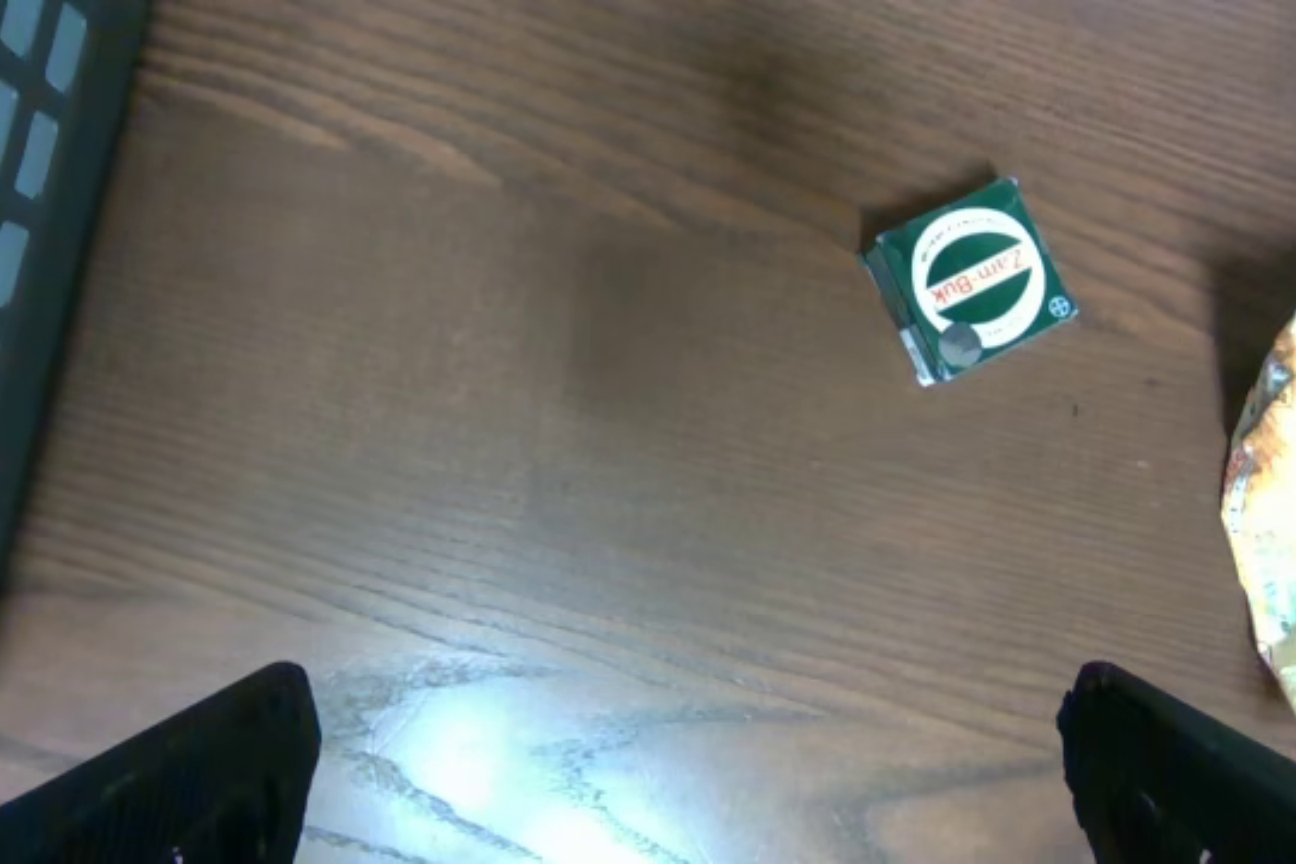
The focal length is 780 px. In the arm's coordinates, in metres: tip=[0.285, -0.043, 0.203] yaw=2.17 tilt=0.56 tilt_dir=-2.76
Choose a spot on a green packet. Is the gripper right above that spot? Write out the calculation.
Green packet: at (961, 267)
Where the gripper would land: (608, 568)
Offset right in the picture ~ 0.134 m
Offset up in the picture ~ 0.119 m
Picture right, in the arm's axes = (cos(yaw), sin(yaw)) = (cos(2.17), sin(2.17)) = (-0.564, 0.826)
Picture up, in the arm's axes = (-sin(yaw), cos(yaw)) = (-0.826, -0.564)
Move = offset right * picture right + offset up * picture up = 0.134 * (-0.564, 0.826) + 0.119 * (-0.826, -0.564) = (-0.174, 0.044) m
New position = tip + move = (0.285, -0.043) + (-0.174, 0.044) = (0.111, 0.001) m
Distance to move = sqrt((-0.174)**2 + 0.044**2) = 0.179 m
Lined up (within 0.02 m)? 0.179 >= 0.02, so no
